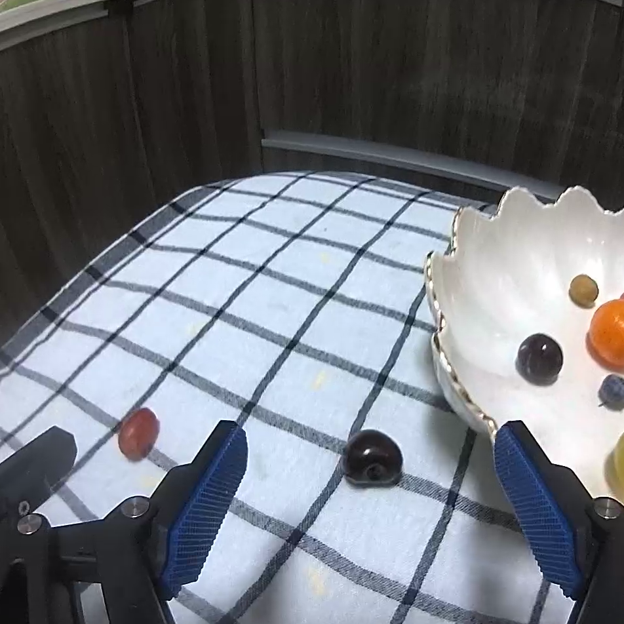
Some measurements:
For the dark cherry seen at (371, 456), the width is 29 millimeters.
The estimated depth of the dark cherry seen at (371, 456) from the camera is 179 millimeters.
